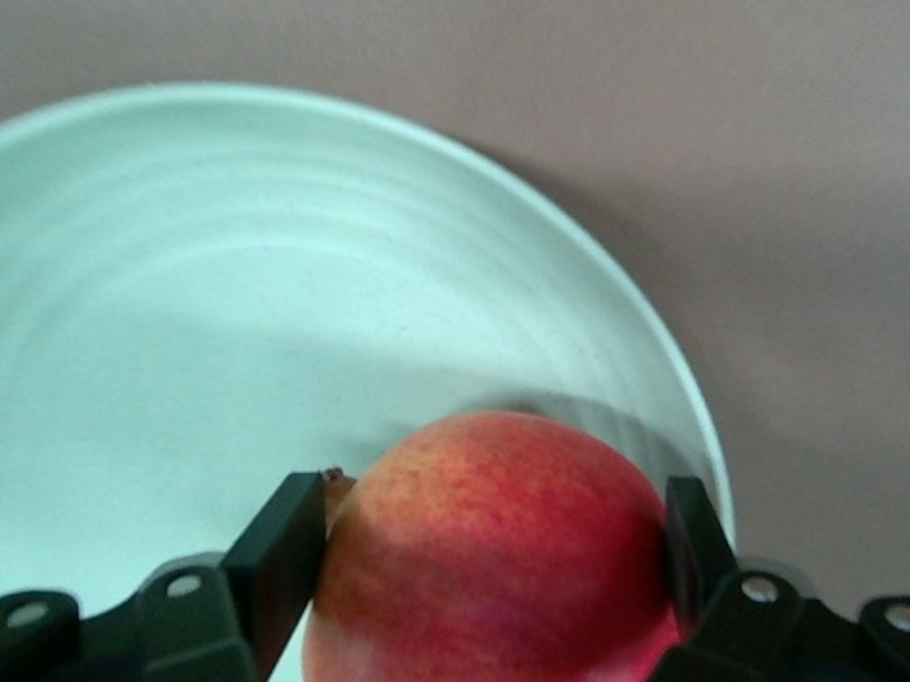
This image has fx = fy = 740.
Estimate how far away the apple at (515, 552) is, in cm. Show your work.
Physical span ≈ 6.3 cm
Edge pixels: (328, 552), (663, 552)
Span in pixels = 663 − 328 = 335 px
Depth = focal length × physical span ÷ span in pixels = 740 × 6.3 ÷ 335 = 13.9 cm
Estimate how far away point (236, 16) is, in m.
0.173
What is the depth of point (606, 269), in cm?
17.0
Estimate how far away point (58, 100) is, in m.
0.177
